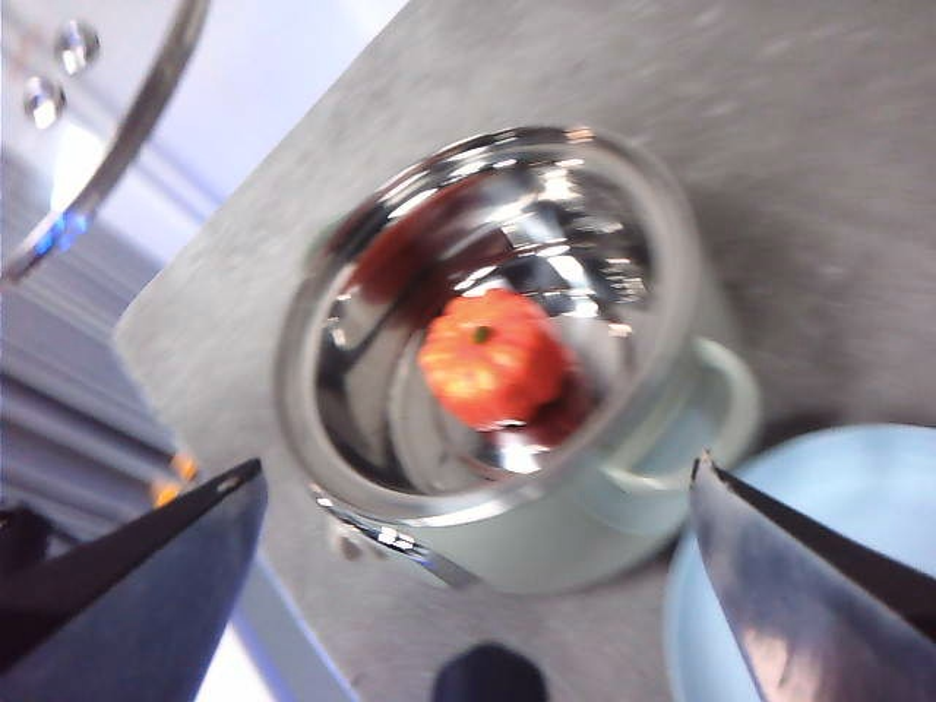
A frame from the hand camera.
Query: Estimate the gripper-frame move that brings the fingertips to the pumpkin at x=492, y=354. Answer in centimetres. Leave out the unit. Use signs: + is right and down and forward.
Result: [0.7, 5.6, 20.8]
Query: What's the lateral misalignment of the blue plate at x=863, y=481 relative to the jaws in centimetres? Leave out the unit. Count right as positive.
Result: 19.0
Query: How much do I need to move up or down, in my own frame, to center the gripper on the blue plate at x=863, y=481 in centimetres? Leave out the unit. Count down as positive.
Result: 10.8
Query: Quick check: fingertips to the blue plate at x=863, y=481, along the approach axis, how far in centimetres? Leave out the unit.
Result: 16.6
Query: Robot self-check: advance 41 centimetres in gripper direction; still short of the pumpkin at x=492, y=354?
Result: no
